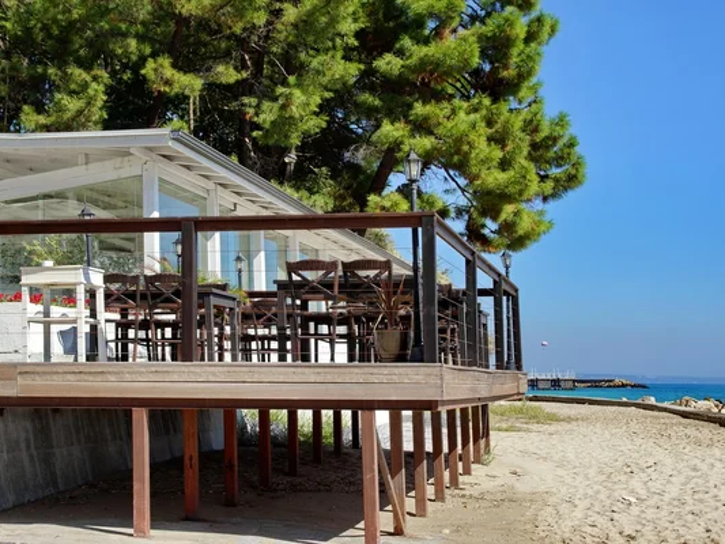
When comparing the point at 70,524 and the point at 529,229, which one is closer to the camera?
the point at 70,524

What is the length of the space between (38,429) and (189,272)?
8.56 ft

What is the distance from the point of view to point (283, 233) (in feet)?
63.0

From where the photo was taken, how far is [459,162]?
23.8 meters

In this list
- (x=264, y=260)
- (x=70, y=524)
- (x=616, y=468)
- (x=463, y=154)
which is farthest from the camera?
(x=463, y=154)

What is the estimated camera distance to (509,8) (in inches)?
1083

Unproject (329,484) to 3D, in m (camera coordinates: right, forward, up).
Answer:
(-0.35, 11.68, -2.27)

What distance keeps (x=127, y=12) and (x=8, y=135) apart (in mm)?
9390

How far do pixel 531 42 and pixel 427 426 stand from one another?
456 inches

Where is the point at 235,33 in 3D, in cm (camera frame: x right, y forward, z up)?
(-282, 2441, 533)

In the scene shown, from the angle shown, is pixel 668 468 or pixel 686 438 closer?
pixel 668 468

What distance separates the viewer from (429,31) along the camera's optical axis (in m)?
26.1

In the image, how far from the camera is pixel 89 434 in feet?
33.8

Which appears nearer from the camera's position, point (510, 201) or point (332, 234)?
point (332, 234)

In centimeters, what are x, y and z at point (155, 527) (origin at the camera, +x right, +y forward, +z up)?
(-157, 831, -194)

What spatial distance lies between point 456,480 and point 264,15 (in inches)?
547

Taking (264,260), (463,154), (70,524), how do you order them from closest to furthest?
(70,524), (264,260), (463,154)

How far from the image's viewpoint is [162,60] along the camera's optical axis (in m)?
22.6

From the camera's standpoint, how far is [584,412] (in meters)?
29.0

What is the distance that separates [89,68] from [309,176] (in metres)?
5.94

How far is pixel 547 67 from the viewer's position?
92.7 ft

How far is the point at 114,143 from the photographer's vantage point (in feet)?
42.9

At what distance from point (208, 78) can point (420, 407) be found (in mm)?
17517
